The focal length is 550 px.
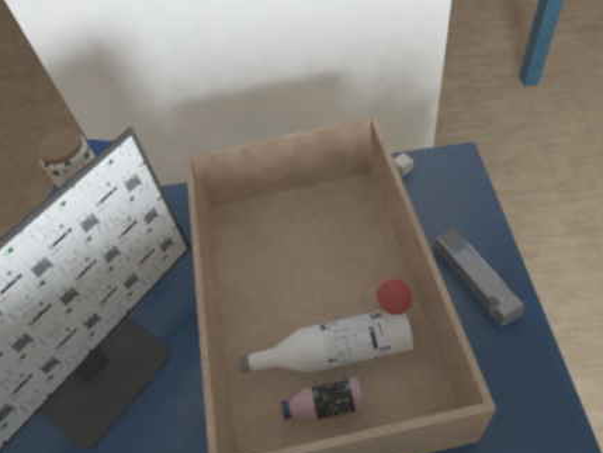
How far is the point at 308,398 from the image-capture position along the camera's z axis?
0.926 meters

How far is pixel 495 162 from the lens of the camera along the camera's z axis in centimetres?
202.7

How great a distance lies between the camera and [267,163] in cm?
115.8

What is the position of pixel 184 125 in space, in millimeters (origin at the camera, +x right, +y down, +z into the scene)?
(-341, -294, 1568)

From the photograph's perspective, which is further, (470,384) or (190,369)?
(190,369)

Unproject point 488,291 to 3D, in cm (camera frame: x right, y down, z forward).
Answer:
(34.1, 11.8, 101.8)

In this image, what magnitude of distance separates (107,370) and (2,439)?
20.1cm

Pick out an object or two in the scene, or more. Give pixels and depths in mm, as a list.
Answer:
- box [480, 277]: 1035 mm
- monitor [9, 342]: 803 mm
- bottle [325, 401]: 922 mm

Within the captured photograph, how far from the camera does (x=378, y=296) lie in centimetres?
94.9

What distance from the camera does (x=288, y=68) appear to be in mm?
1432

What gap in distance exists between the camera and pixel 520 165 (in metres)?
2.007

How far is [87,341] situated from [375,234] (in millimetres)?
591

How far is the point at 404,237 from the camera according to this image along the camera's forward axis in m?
1.059

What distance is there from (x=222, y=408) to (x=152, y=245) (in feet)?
0.996

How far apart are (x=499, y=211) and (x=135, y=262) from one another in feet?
2.429

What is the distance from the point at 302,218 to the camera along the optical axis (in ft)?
3.922
